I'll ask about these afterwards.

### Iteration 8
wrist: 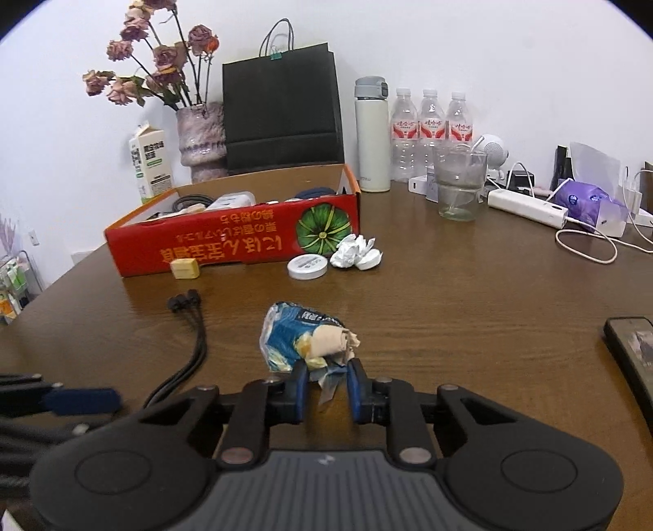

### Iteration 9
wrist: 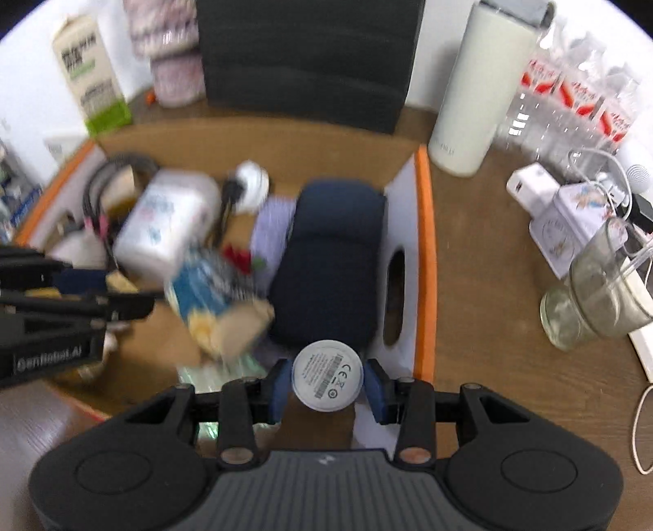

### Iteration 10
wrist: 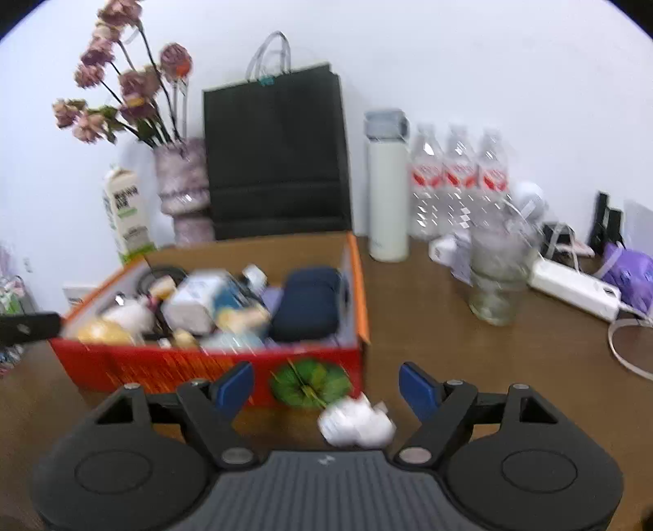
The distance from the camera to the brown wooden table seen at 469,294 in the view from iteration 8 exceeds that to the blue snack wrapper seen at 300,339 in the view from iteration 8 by 11.3 centimetres.
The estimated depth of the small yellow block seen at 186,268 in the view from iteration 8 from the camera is 31.4 centimetres.
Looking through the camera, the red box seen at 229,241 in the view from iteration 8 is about 31.7 centimetres away.
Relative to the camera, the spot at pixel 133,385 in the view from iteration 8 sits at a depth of 19.1 centimetres.
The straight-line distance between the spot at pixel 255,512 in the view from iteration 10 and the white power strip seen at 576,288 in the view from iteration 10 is 43.6 centimetres.
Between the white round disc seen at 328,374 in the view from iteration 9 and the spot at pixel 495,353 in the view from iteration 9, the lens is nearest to the white round disc seen at 328,374 in the view from iteration 9.
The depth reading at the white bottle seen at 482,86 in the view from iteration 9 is 19.3 centimetres.
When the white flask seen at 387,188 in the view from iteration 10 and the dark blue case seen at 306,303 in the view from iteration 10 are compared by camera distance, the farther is the white flask.
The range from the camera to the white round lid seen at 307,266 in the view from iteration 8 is 29.9 centimetres.
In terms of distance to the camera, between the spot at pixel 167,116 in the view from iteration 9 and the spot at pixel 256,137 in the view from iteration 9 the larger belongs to the spot at pixel 167,116 in the view from iteration 9.
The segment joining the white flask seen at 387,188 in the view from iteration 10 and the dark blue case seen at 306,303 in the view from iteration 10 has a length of 22.4 centimetres.
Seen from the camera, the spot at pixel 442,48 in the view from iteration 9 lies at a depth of 27.1 centimetres.
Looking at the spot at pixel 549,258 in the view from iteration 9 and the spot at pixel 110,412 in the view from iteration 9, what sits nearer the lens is the spot at pixel 110,412 in the view from iteration 9.
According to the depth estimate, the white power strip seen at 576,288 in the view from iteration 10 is 30.4 centimetres from the camera.
